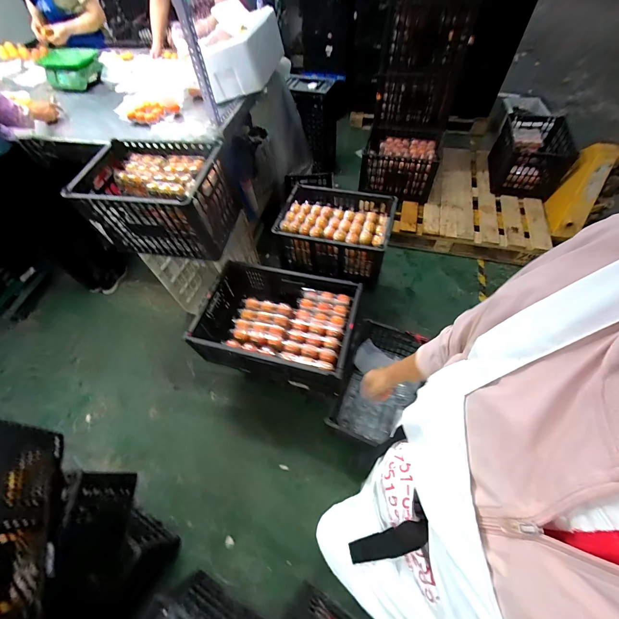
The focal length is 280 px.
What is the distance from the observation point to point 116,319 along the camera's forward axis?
1612mm

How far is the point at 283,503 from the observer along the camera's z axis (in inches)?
45.44

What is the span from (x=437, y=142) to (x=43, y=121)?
1.88 metres

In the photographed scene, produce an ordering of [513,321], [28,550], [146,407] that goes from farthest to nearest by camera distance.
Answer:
[146,407] > [28,550] > [513,321]

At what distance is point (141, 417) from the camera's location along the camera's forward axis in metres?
1.31

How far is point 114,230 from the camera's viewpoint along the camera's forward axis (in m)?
1.04

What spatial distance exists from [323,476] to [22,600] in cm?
89.4

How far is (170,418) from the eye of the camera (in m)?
1.31

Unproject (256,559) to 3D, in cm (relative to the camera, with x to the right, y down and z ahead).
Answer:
(-20.6, 96.8, 107.6)

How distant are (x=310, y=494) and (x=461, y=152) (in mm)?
2029

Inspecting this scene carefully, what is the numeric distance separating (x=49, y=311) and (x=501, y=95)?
123.04 inches

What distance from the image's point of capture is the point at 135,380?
1425 mm

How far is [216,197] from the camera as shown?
3.340ft

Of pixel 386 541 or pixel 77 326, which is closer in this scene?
pixel 386 541

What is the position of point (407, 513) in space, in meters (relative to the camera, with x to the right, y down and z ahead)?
(0.129, 0.268, 0.365)

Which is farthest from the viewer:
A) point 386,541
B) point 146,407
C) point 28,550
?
point 146,407

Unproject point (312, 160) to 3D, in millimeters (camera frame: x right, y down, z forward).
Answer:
(22, -1029, 1915)

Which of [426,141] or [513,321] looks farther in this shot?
[426,141]

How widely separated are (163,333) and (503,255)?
1.95 m

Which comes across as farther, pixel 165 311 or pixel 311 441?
pixel 165 311

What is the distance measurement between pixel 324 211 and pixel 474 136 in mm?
1435

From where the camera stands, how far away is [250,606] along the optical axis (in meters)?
1.00

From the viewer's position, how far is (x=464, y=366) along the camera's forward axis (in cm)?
26.8
